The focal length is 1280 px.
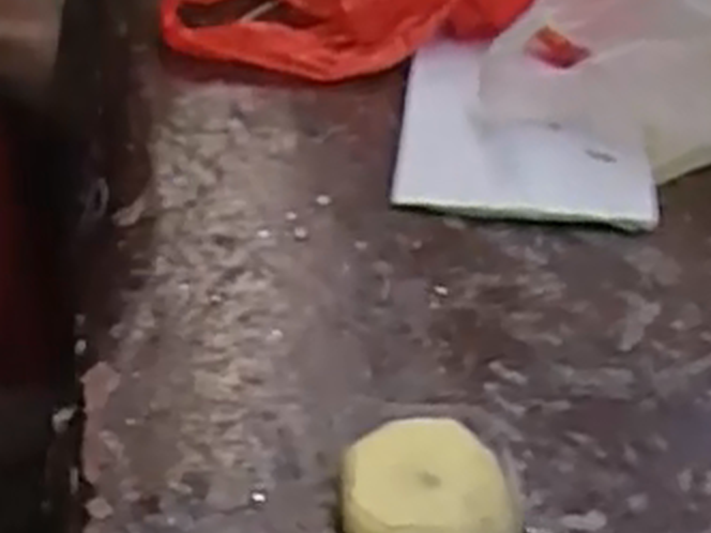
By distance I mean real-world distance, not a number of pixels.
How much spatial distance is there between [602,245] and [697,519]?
17.6 centimetres

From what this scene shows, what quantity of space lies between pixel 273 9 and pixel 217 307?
11.62 inches

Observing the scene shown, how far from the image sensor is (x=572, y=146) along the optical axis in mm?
702

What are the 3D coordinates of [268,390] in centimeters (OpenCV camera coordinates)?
(-3.7, 5.3, 54.1)

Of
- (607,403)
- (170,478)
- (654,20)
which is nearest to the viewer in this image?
(170,478)

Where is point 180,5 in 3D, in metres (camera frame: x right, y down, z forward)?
(-0.111, -0.166, 0.804)

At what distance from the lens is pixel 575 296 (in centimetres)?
61.3

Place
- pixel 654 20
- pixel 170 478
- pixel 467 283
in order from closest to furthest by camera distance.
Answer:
pixel 170 478 → pixel 467 283 → pixel 654 20

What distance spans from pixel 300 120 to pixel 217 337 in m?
0.187

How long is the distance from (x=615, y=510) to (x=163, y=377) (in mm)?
189

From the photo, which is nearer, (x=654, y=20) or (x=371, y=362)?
(x=371, y=362)

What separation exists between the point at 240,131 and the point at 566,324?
21.7 cm

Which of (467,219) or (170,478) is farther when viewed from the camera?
(467,219)

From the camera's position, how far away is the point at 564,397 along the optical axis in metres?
0.558

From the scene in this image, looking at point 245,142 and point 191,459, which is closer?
point 191,459

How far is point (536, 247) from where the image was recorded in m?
0.644

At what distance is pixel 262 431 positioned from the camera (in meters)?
0.525

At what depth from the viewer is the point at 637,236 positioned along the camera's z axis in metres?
0.655

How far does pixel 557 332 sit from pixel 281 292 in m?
0.125

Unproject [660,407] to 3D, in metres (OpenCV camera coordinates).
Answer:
(0.125, 0.059, 0.558)

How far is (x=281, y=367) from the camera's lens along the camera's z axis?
1.823 feet

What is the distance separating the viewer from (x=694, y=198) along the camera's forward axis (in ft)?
2.283

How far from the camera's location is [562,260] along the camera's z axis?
25.16 inches
